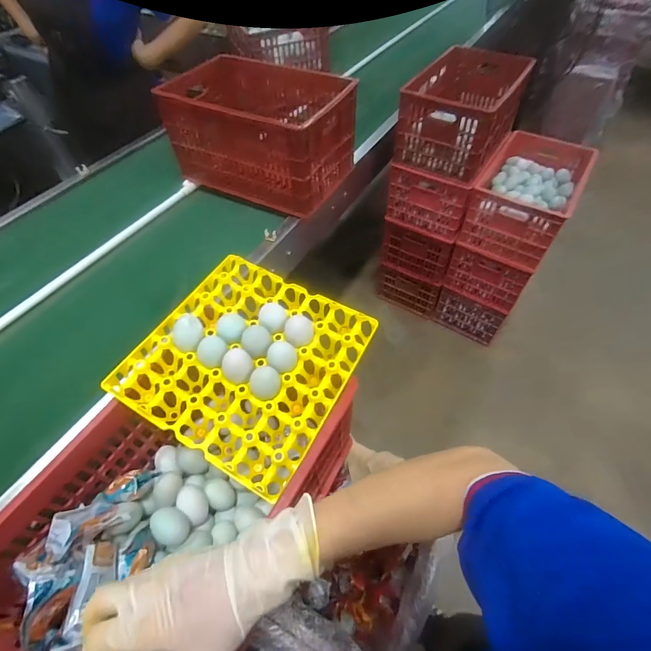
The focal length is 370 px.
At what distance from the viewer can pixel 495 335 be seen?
1.873 metres

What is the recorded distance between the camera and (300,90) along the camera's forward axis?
4.044 ft

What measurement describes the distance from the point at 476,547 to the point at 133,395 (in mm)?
477

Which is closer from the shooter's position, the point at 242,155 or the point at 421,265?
the point at 242,155

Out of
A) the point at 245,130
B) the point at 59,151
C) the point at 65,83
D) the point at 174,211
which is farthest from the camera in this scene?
the point at 59,151

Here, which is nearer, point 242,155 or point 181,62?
point 242,155

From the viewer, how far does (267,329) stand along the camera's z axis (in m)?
0.565

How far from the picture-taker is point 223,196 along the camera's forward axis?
1172 mm

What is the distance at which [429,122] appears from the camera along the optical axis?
1.290 m

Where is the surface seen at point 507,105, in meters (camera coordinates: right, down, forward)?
(0.679, -0.820, 1.378)

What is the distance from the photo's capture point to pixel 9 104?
1.936 metres

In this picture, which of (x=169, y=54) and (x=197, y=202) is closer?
(x=197, y=202)

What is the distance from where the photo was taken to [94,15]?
1201 millimetres

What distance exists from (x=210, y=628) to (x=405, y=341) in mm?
1655

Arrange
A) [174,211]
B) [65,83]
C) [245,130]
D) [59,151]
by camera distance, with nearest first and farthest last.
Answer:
[245,130]
[174,211]
[65,83]
[59,151]

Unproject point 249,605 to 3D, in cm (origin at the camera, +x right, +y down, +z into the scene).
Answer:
(-5.4, 20.2, 26.6)

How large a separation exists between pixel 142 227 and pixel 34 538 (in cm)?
79.6

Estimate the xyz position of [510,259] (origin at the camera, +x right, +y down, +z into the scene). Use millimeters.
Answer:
(718, -256, 1433)

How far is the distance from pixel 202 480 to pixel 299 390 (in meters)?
0.263

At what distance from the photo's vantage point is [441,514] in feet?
0.984

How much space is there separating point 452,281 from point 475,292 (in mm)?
109

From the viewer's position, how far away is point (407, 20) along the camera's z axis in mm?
2238

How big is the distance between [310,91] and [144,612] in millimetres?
1387
